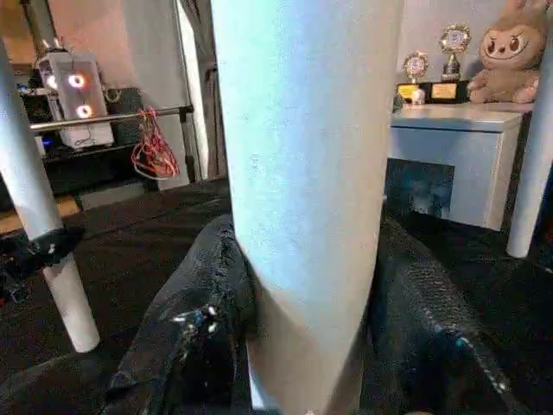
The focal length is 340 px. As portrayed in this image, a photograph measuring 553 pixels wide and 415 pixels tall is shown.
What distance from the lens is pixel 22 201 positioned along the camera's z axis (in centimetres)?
30.1

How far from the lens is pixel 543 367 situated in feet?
1.077

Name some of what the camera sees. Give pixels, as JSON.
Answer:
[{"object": "plush toy", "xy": [511, 52]}]
